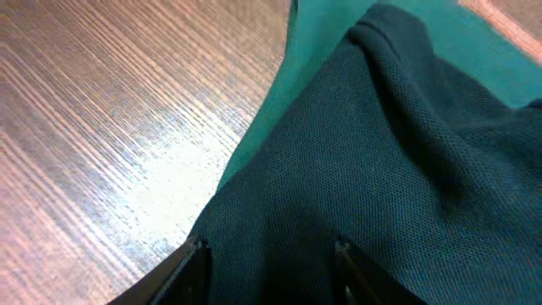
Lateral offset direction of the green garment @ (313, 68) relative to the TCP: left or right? right
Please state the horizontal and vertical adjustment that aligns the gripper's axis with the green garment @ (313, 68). right 0.9 inches / up 1.9 inches
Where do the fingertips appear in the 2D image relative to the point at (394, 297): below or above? above
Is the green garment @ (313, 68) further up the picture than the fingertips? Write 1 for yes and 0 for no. 1
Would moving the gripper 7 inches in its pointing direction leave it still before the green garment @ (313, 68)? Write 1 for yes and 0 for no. 0
